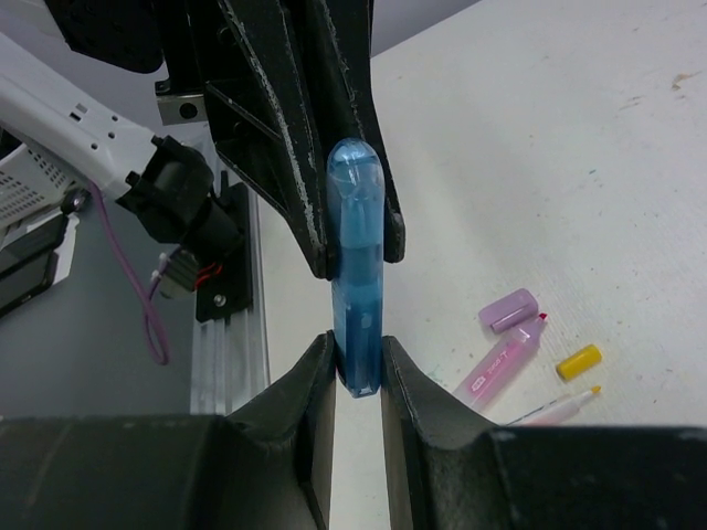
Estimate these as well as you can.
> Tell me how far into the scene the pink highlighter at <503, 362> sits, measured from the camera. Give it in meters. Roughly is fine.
~0.32 m
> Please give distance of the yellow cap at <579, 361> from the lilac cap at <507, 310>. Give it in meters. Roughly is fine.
~0.06 m
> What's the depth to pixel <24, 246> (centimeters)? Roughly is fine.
~72 cm
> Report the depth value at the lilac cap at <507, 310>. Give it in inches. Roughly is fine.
~13 in
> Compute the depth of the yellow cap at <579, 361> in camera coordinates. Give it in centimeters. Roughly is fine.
~31 cm
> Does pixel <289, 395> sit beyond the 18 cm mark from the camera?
No
